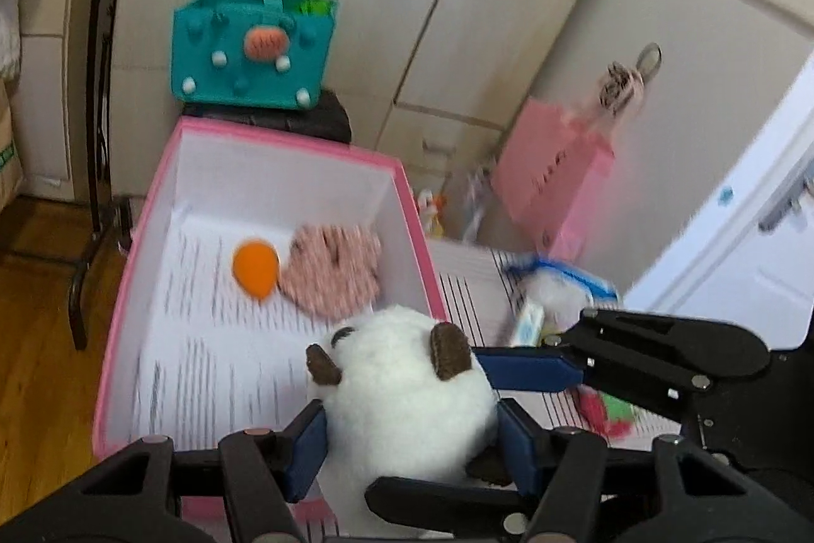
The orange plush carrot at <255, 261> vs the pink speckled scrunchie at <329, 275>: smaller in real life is the orange plush carrot.
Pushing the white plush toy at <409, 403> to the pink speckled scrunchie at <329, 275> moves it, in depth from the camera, farther
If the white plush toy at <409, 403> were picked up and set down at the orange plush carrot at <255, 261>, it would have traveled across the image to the left.
